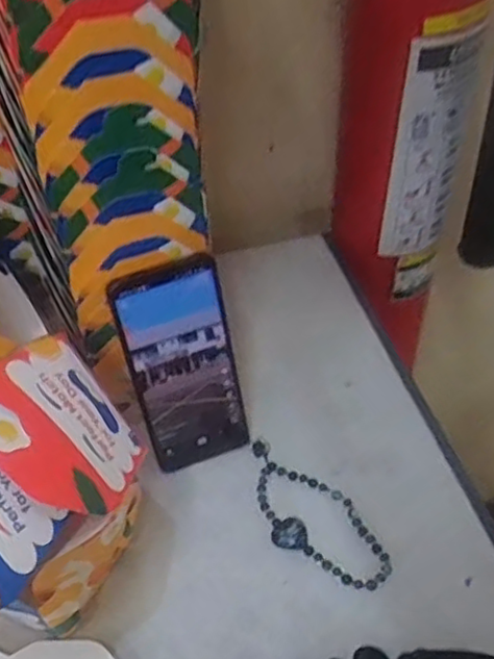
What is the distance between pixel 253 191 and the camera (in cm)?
80.1

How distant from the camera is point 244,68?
0.725 metres

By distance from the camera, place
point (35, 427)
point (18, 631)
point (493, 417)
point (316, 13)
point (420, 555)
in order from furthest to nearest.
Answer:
1. point (493, 417)
2. point (316, 13)
3. point (420, 555)
4. point (18, 631)
5. point (35, 427)

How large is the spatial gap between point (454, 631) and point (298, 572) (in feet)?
0.360

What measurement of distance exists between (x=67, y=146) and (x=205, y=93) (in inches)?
14.31

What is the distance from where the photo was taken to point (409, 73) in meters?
0.625

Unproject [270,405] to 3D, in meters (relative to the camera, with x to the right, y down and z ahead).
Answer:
(0.019, 0.067, 0.596)

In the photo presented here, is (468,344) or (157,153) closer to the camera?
(157,153)

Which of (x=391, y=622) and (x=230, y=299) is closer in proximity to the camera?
(x=391, y=622)

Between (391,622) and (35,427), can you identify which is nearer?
(35,427)

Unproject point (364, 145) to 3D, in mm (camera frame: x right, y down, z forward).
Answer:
(109, -170, 712)

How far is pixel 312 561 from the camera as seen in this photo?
1.585ft

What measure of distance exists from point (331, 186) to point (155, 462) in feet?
1.256

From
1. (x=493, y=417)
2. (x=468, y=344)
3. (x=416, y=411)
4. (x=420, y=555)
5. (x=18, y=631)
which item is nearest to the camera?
(x=18, y=631)

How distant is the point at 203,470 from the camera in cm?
54.9

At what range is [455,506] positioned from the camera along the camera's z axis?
516 millimetres

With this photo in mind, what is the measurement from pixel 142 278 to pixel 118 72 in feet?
0.421

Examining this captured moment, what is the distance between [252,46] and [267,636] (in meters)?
0.538

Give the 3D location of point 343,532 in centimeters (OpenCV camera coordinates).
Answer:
(7.1, 15.1, 50.1)

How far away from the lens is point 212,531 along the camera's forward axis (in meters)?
0.507

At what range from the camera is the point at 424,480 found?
53.7cm

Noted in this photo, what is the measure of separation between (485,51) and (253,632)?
492 millimetres

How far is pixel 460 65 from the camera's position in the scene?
625mm
